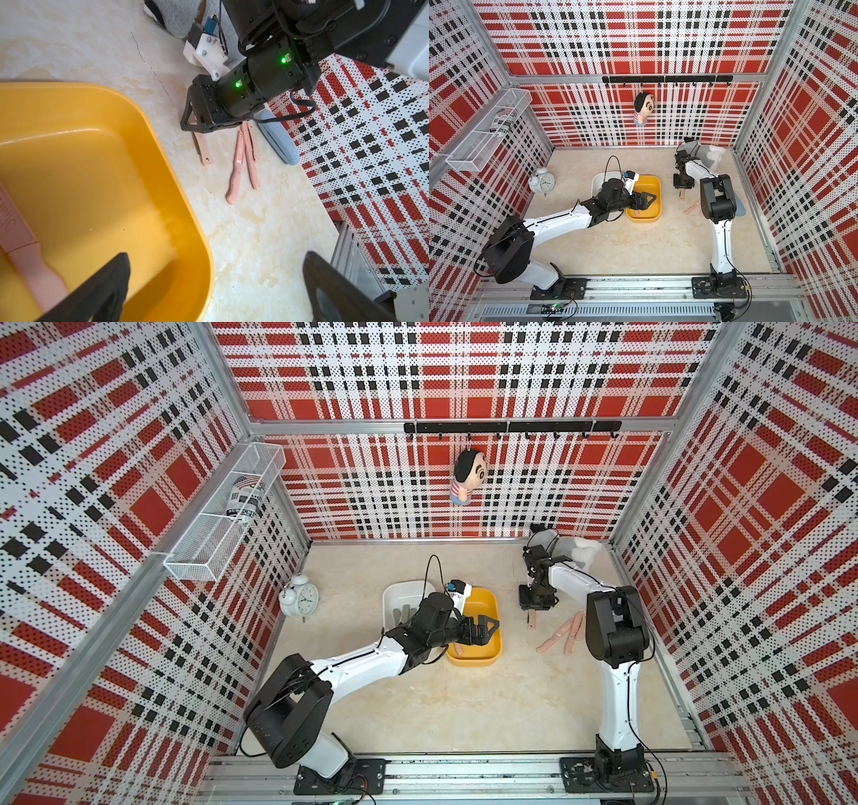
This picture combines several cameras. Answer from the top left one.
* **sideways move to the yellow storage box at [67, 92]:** Left by 145 mm
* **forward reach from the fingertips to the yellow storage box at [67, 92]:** 124 mm
